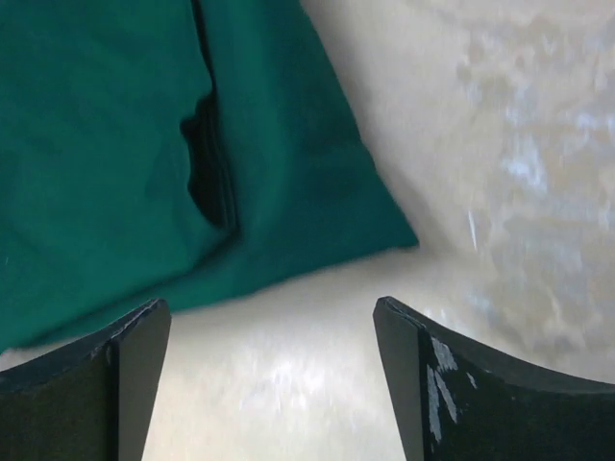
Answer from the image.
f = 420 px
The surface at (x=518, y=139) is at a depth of 21.4 cm.
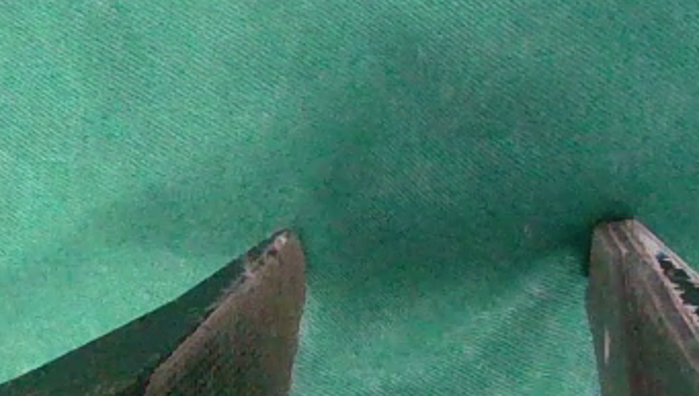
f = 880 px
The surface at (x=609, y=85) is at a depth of 13.6 cm.
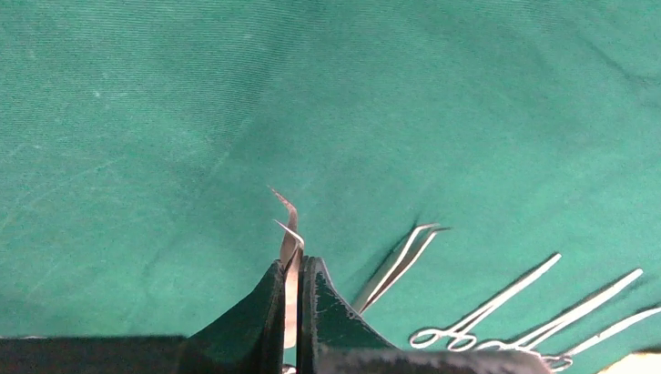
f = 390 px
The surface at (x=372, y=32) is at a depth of 13.5 cm.
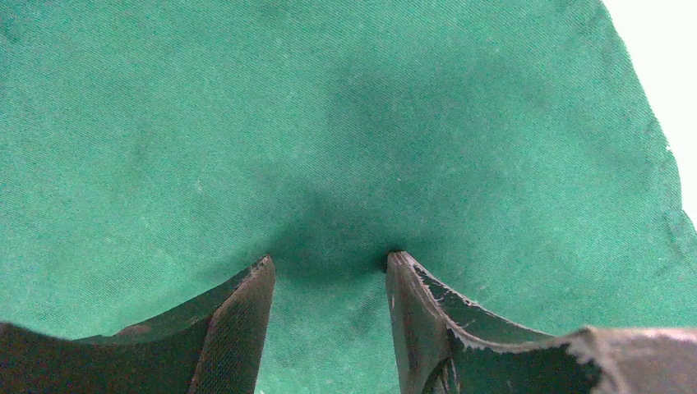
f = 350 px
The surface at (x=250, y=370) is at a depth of 10.1 cm.
